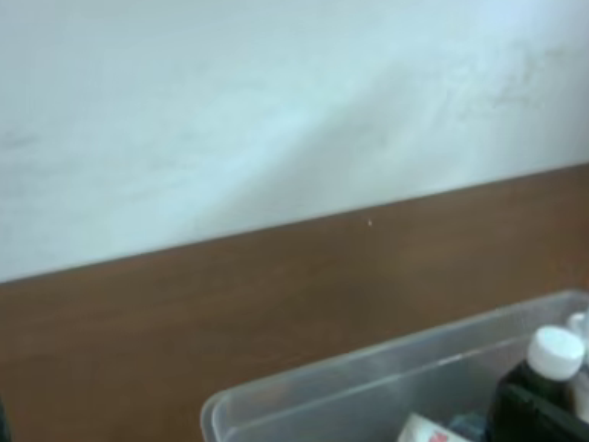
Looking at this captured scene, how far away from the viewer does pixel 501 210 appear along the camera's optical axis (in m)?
0.725

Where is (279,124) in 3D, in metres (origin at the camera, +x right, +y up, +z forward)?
(-0.020, 0.118, 0.615)

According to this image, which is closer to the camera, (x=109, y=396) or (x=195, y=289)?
(x=109, y=396)

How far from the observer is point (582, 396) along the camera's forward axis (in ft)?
1.176

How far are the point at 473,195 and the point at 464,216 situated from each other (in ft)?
0.232

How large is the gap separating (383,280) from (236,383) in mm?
221

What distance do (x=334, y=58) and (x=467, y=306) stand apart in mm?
321

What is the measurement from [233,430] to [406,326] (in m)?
0.248

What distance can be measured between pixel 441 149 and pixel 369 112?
142 millimetres

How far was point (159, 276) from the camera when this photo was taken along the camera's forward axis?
1.911ft

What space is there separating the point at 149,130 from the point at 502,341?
16.22 inches

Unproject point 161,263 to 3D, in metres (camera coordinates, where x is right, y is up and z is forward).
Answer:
(-0.166, -0.053, 0.604)

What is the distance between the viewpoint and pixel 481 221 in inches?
27.52

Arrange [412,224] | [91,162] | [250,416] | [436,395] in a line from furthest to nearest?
[412,224] > [91,162] > [436,395] > [250,416]

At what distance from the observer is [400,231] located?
674 millimetres

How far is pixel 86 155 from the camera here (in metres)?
0.539

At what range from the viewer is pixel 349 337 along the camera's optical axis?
502mm

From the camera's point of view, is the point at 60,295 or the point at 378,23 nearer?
the point at 60,295

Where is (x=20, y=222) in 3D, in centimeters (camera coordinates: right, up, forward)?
(-31.4, -0.1, 54.5)

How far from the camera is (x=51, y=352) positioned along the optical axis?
1.550 ft

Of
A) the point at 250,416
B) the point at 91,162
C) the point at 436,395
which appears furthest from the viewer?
the point at 91,162

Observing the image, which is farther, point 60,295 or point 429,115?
point 429,115

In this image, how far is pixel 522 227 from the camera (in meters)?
0.688
